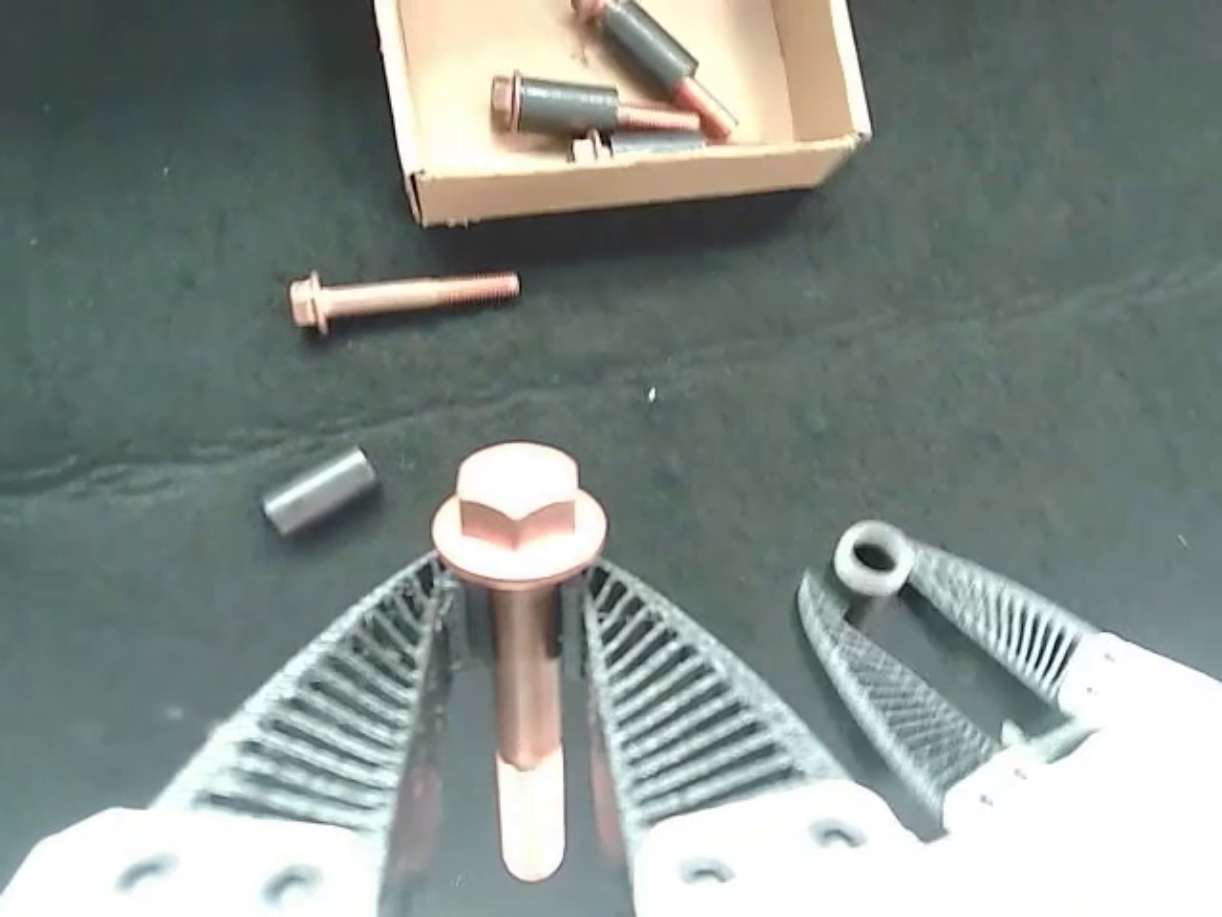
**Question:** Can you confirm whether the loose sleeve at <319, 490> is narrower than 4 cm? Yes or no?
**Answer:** yes

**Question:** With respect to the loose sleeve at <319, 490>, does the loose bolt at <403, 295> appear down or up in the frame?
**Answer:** up

